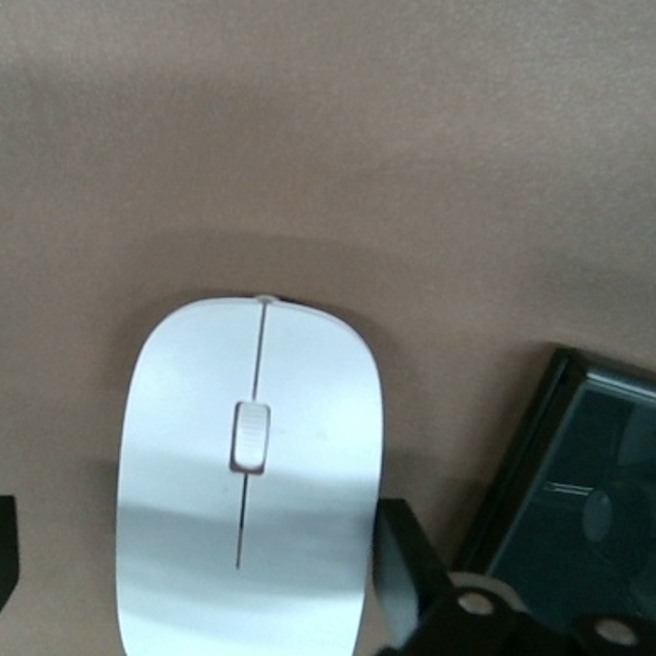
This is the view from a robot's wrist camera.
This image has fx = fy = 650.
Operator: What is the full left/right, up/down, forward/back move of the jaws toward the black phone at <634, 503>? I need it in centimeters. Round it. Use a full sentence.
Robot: The end effector reaches the black phone at <634, 503> with its fingertips after moving 10 centimetres to the right, 2 centimetres up and 3 centimetres back.
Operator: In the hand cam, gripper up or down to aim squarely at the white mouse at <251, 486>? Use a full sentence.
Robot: From the wrist cam's viewpoint, getting the tool on the white mouse at <251, 486> means going up.
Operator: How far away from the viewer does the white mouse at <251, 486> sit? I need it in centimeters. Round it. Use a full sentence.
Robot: The white mouse at <251, 486> appears at a camera distance of 13 centimetres.
